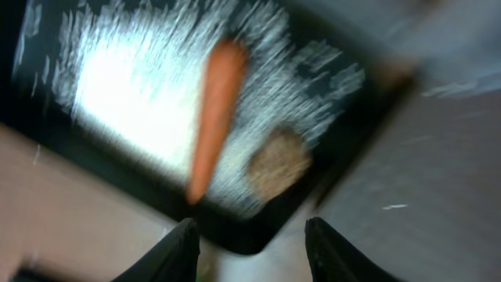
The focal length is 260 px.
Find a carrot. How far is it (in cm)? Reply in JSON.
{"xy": [225, 70], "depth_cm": 17.5}
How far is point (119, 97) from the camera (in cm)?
21.2
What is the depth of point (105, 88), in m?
0.210
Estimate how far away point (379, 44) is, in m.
0.187
